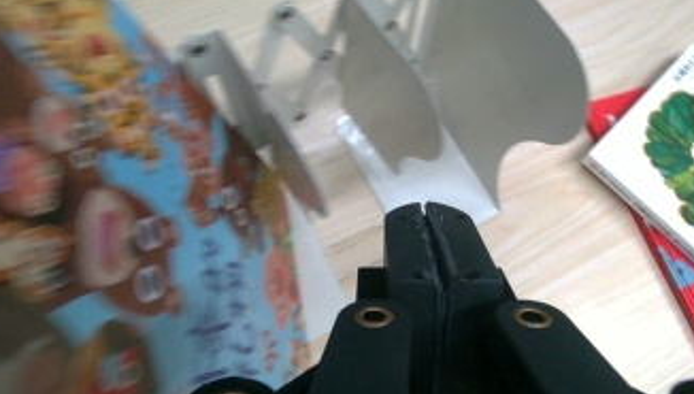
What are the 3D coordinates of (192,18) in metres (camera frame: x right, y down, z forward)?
(-0.139, -0.162, 0.436)

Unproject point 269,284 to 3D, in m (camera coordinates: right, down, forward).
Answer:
(-0.046, 0.053, 0.281)

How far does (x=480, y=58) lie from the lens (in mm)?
304

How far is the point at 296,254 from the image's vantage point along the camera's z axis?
0.359m

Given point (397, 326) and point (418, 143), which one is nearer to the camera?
point (397, 326)

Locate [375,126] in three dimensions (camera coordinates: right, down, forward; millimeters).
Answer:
(22, -52, 345)

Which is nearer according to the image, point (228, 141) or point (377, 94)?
point (228, 141)

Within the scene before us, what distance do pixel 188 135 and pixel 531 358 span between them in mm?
191

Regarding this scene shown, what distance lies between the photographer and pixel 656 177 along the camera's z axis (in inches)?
14.21

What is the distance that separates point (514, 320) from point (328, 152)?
1.077 ft

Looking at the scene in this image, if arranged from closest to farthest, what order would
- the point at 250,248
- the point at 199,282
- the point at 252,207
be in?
the point at 199,282, the point at 250,248, the point at 252,207

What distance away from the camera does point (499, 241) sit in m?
0.367

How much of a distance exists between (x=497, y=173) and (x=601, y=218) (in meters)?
0.108

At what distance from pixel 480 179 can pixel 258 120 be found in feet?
0.632

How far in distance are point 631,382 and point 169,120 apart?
0.363 m

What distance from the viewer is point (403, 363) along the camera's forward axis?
62mm

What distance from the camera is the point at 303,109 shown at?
0.352 meters

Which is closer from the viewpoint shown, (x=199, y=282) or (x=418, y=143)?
(x=199, y=282)

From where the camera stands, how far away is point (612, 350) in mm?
339

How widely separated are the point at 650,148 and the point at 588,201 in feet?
0.220

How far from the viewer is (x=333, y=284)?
351mm

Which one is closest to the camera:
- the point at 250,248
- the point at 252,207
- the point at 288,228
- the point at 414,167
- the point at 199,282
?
the point at 199,282

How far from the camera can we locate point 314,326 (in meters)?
0.341
